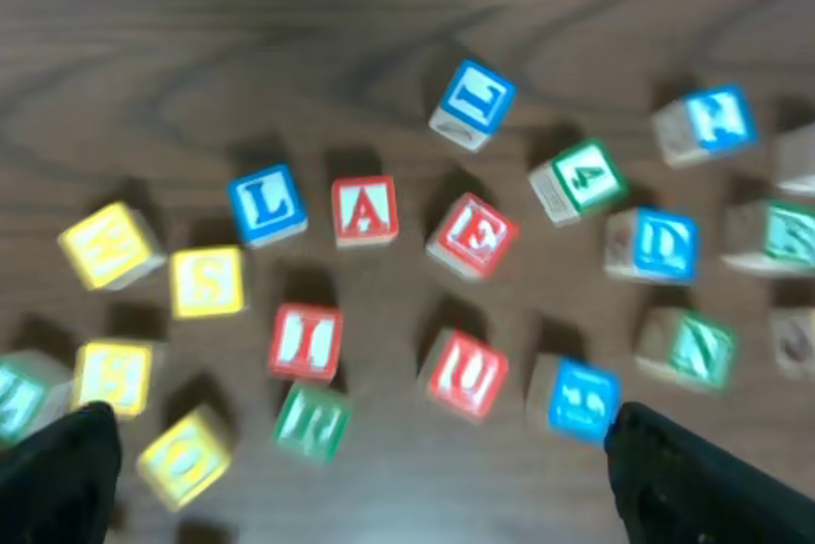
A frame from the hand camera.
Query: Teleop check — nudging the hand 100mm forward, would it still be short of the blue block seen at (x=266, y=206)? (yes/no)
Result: yes
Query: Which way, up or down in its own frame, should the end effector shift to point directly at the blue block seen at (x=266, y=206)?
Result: down
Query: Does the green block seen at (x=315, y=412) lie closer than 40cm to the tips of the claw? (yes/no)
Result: yes
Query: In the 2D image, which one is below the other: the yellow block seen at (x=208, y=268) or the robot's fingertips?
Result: the robot's fingertips
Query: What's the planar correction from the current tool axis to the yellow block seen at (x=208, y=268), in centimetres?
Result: left by 6.9cm, down by 4.9cm
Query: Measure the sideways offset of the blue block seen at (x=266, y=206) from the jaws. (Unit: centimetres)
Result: left by 4.3cm
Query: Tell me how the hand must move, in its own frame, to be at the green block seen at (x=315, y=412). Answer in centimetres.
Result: left by 1.9cm, down by 10.8cm, forward by 11.9cm
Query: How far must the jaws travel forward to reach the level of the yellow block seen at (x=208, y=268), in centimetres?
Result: 15.0cm
